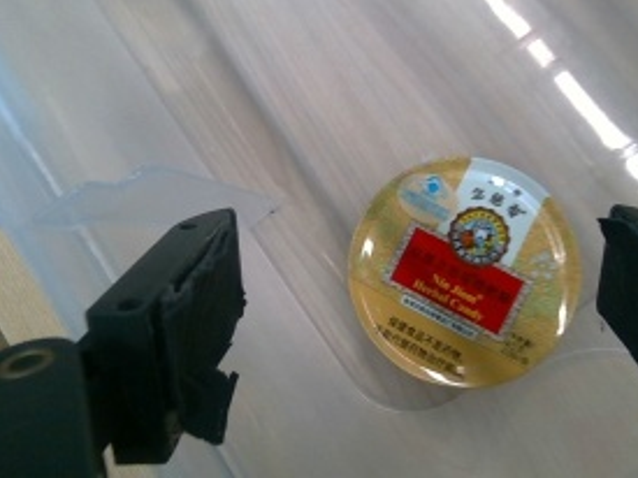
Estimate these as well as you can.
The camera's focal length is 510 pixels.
> How wide do my fingers need to spread to hold the lid?
Around 6.8 cm across.
> How far from the camera would you say the lid is?
I'd estimate 15.0 cm.
